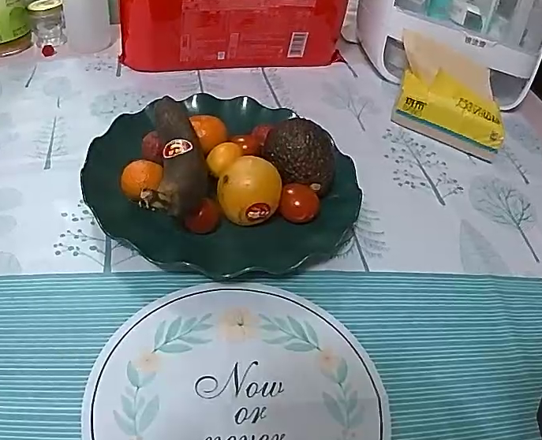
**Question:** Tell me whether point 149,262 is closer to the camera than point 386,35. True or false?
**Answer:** True.

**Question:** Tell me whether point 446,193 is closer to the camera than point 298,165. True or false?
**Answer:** False.

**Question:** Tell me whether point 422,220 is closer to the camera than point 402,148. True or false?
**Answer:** True.

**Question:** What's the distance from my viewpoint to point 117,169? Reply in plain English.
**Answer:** The estimated depth of point 117,169 from the camera is 41.9 centimetres.

